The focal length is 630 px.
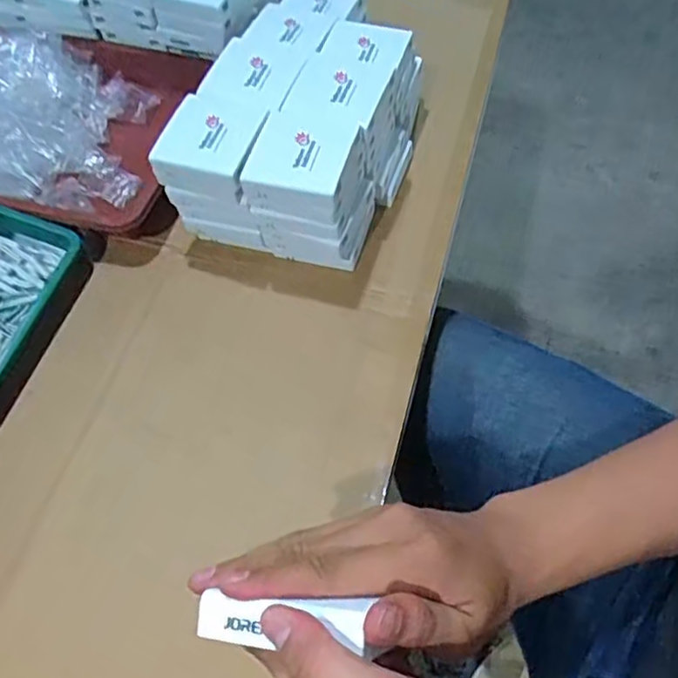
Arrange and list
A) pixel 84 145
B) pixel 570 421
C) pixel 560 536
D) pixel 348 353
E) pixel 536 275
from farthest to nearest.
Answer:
pixel 536 275
pixel 84 145
pixel 348 353
pixel 570 421
pixel 560 536

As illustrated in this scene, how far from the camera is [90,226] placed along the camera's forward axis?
62.6 centimetres

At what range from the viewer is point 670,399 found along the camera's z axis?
1.332 m

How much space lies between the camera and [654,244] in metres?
1.564

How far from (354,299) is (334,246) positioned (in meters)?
0.059

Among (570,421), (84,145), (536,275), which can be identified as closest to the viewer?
(570,421)

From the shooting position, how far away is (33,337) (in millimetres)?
612

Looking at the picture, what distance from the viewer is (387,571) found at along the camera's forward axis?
0.295 m

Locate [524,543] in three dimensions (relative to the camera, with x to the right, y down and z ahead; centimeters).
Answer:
(10.3, 11.4, 35.2)

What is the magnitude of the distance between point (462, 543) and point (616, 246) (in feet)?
4.655

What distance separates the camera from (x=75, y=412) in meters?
0.604

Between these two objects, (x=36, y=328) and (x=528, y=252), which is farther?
(x=528, y=252)

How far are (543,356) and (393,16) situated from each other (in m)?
0.534

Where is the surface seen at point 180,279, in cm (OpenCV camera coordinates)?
(-16.1, -6.1, 64.1)

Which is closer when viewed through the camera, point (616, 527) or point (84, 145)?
point (616, 527)

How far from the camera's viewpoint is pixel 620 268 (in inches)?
60.16

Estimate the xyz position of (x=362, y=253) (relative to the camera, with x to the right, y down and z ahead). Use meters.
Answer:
(0.023, -0.085, 0.623)

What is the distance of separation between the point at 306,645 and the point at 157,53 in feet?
2.253

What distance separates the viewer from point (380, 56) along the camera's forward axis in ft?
1.990

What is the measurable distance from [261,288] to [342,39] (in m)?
0.260

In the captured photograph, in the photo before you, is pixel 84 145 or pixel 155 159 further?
pixel 84 145

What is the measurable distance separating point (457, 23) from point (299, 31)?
28.9 cm

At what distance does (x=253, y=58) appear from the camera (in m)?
0.605
